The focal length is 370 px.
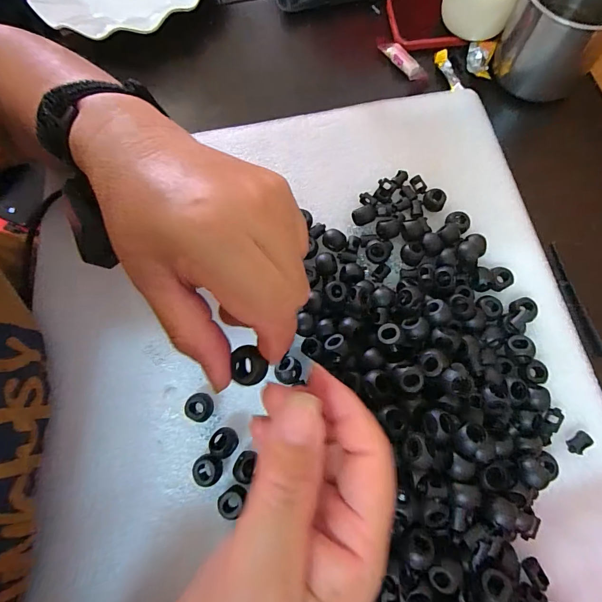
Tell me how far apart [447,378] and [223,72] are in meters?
0.335

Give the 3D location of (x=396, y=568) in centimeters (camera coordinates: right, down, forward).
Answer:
(5.1, 13.8, 20.6)

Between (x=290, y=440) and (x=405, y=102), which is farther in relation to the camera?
(x=405, y=102)

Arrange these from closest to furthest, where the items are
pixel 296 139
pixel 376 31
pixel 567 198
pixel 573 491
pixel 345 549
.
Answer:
pixel 345 549, pixel 573 491, pixel 296 139, pixel 376 31, pixel 567 198

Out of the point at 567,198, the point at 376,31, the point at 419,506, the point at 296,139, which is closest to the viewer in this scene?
the point at 419,506

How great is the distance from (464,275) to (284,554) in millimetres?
209

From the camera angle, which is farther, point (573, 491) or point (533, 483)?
point (573, 491)

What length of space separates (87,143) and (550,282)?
0.300m

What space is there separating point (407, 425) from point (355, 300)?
79 mm

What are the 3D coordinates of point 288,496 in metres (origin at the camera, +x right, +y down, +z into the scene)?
(-0.004, 0.065, 0.133)

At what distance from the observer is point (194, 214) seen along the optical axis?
13.9 cm

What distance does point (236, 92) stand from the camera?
35.3 centimetres

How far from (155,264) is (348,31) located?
1.069ft

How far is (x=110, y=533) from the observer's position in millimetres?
246

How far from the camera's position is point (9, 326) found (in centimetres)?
23.1

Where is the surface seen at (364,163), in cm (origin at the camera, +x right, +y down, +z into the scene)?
(5.3, -11.3, 29.3)

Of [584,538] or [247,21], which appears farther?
[247,21]

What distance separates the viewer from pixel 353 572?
0.136 m

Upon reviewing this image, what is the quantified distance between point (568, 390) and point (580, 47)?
0.848 ft

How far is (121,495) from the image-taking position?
0.819 ft

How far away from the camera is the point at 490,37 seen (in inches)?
12.23

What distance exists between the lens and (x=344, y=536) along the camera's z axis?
0.142 meters

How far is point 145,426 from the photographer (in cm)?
25.8
